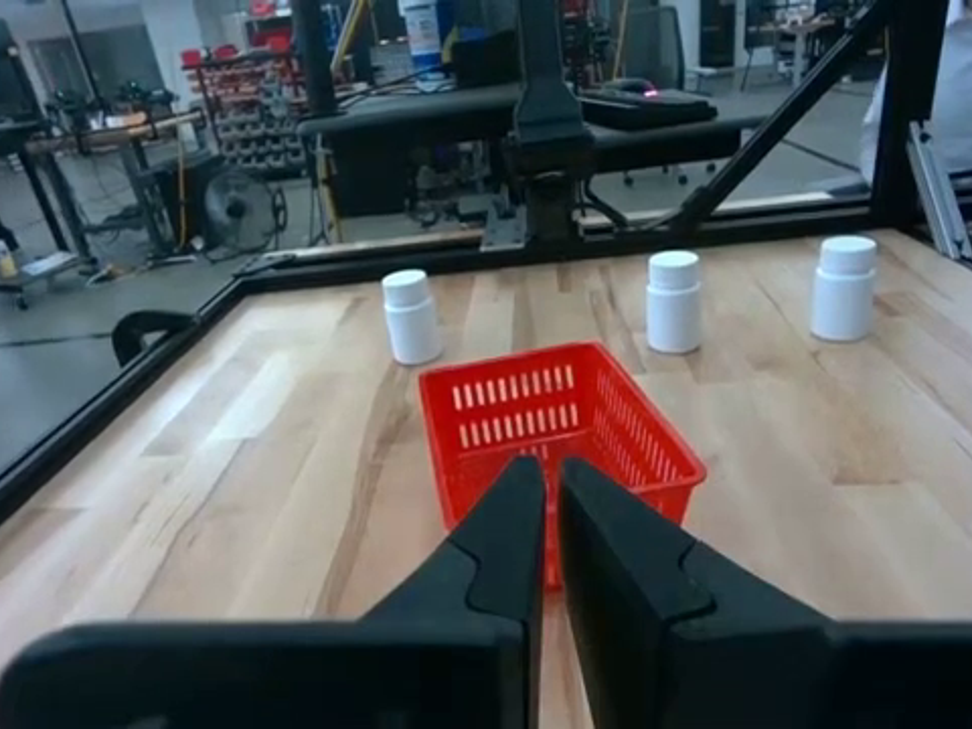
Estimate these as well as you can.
To grasp the bottle located at column 675, row 331, the jaws have to slide right.
Counting only the direction the gripper points, the red basket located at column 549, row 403 is ahead of the jaw tips by 29.0 centimetres.
The distance between the lens and the bottle located at column 675, row 331 is 50.9 centimetres.
